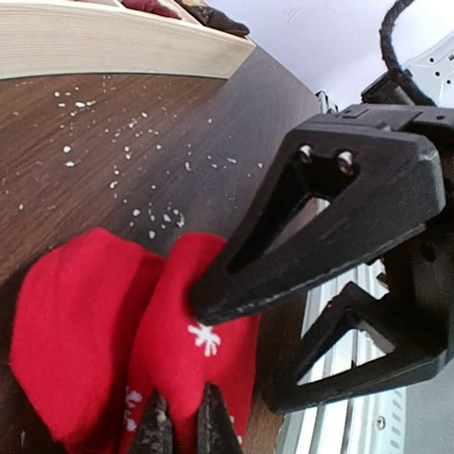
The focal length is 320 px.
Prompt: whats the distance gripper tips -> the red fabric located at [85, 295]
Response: 4.7 cm

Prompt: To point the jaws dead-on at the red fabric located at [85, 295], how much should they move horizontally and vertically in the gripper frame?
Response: left by 3.3 cm; up by 2.7 cm

